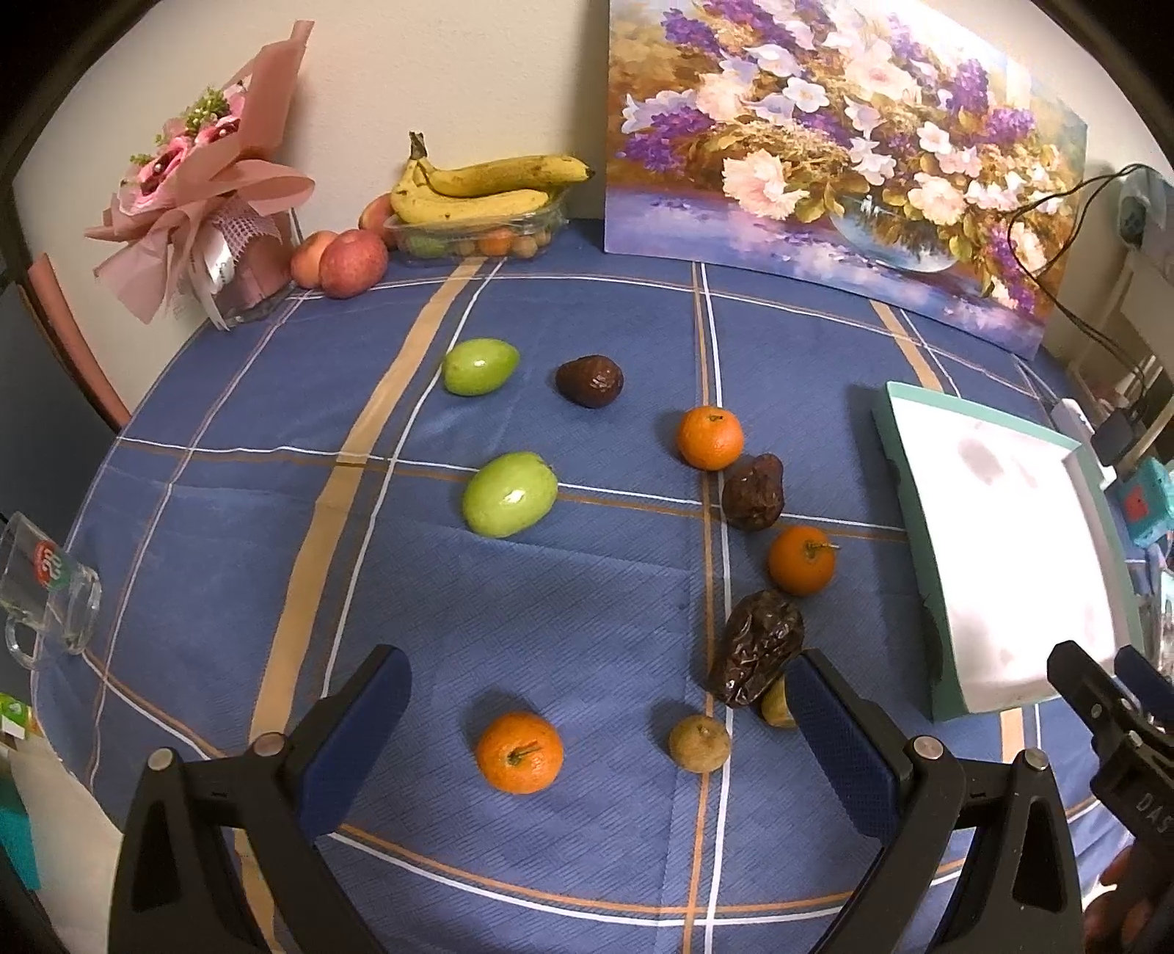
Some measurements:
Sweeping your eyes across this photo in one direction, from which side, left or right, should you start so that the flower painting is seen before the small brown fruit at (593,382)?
right

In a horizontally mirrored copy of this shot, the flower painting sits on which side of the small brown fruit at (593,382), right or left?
left

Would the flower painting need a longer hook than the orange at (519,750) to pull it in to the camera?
yes

